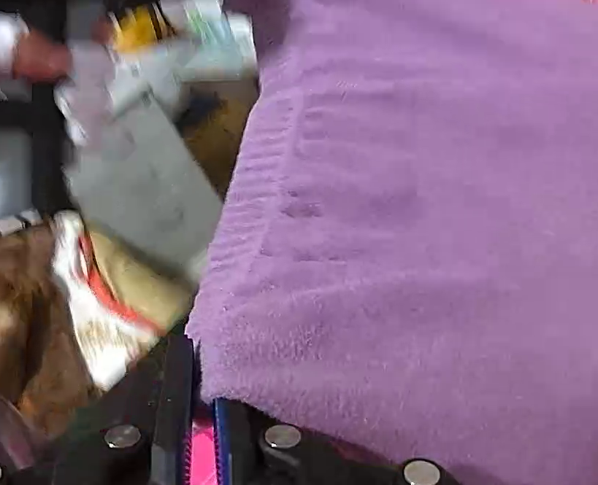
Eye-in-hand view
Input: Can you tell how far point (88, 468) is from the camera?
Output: Approximately 0.061 m.
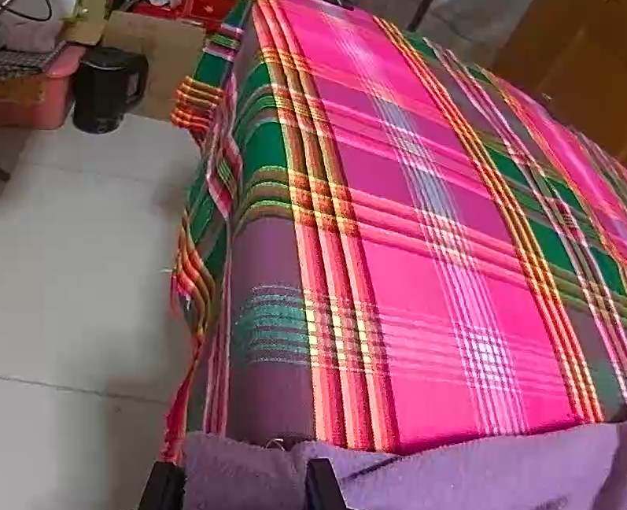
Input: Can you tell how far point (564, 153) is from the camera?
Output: Approximately 0.475 m.
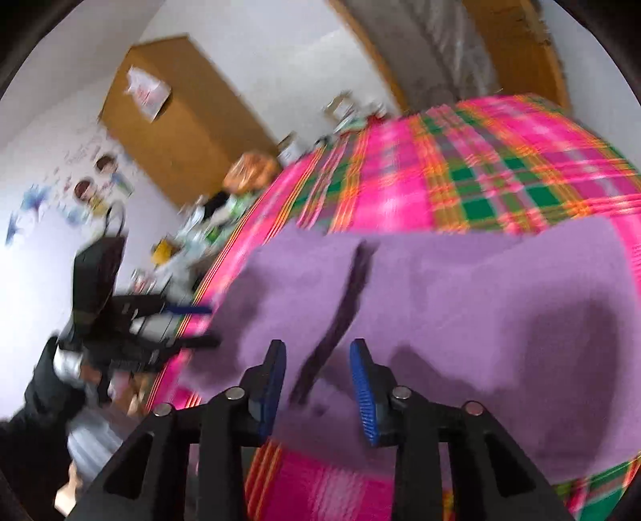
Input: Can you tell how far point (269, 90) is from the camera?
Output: Approximately 1.319 m.
